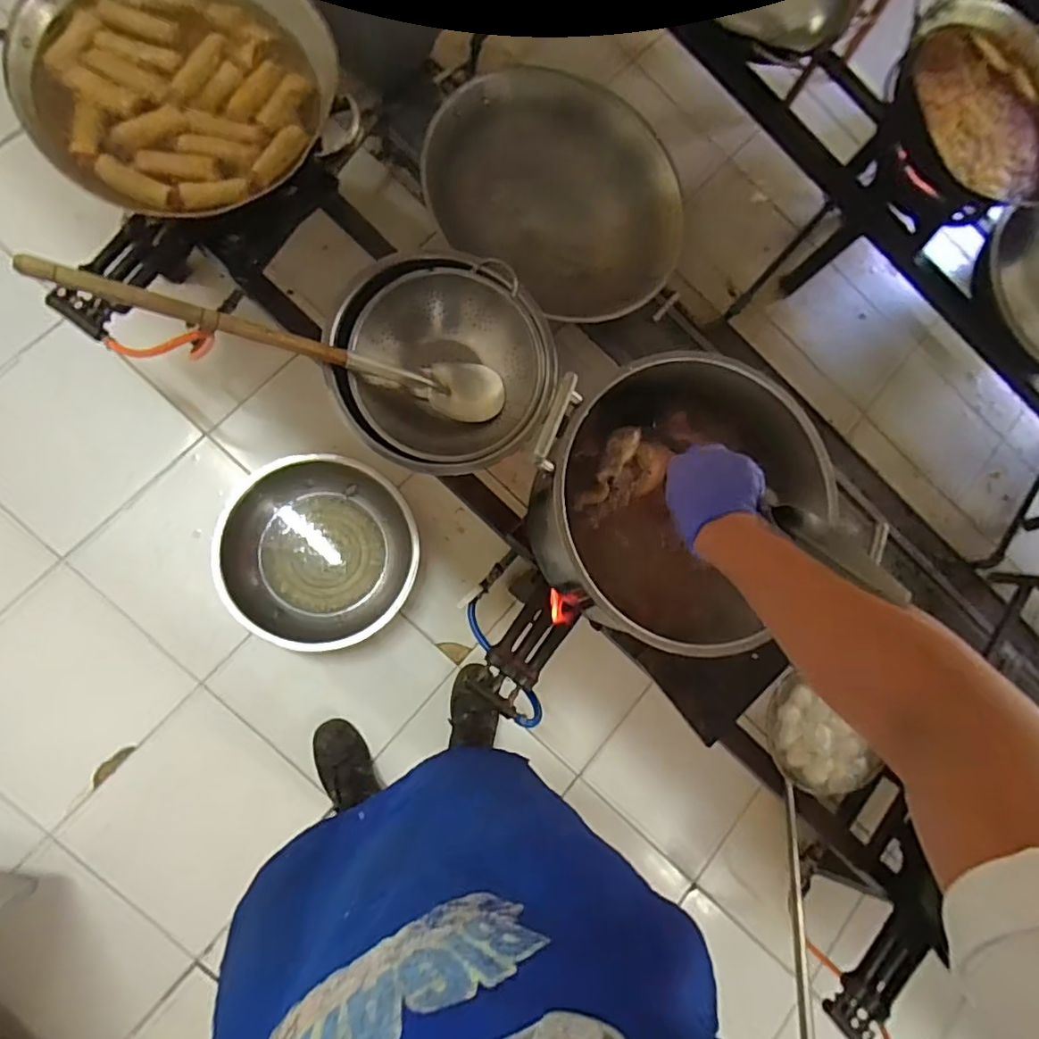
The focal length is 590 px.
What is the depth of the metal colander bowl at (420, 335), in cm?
108.7
